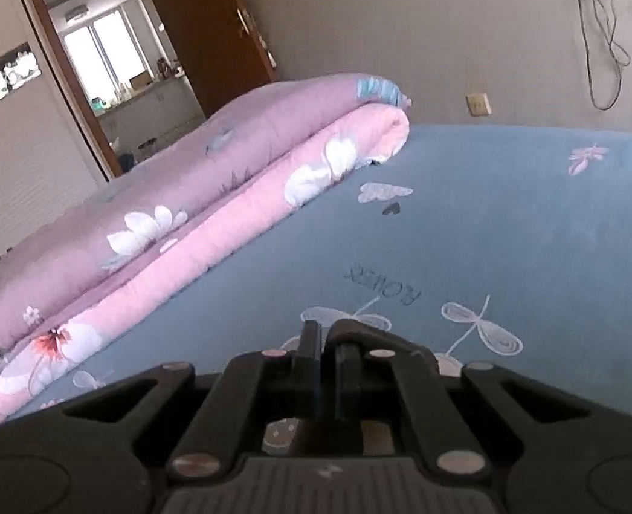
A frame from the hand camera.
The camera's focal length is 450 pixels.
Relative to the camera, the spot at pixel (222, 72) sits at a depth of 261.8 cm.
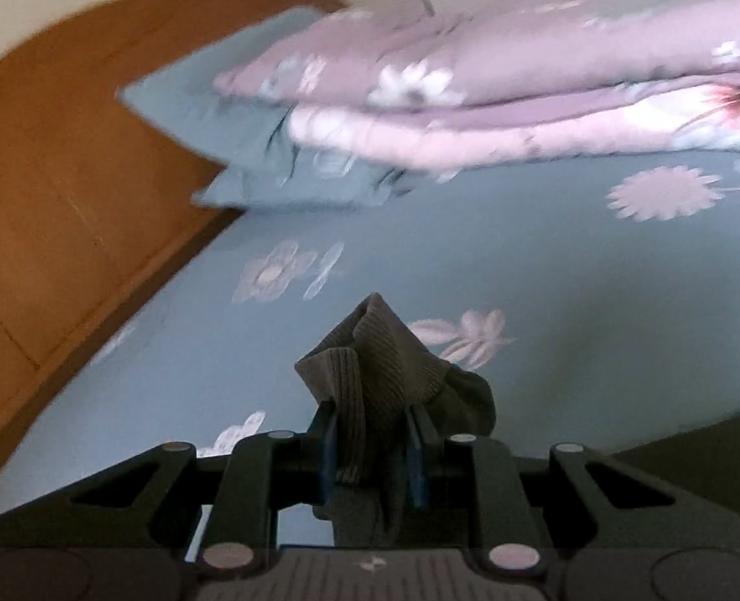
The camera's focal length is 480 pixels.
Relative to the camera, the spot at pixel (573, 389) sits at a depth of 36.5 cm.
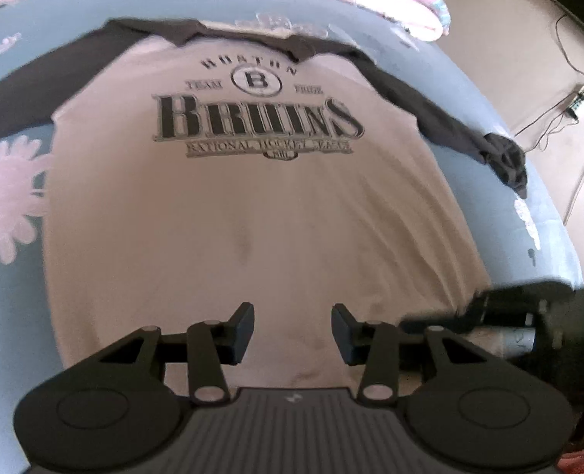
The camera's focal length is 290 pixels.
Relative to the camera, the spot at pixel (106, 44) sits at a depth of 24.1 cm.
